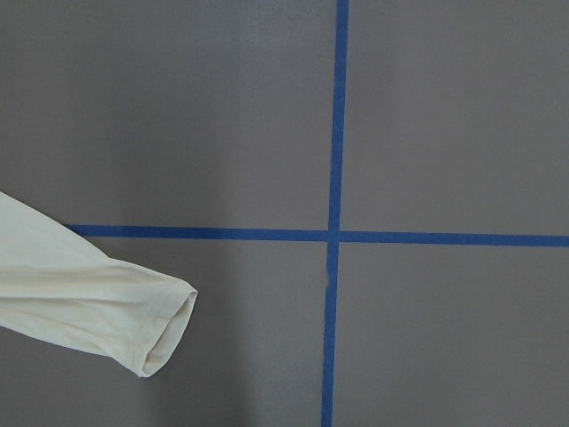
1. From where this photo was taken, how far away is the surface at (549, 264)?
Close to 36.5 centimeters.
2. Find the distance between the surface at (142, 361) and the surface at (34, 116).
Looks like 22.8 centimeters.
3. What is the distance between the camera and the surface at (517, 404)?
Somewhere near 37.5 centimeters.
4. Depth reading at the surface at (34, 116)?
It's roughly 34.7 centimeters from the lens.
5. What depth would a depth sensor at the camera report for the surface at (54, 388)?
The depth is 36.8 centimeters.
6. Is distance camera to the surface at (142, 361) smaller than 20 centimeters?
No
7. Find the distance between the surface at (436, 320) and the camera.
Looks like 36.8 centimeters.
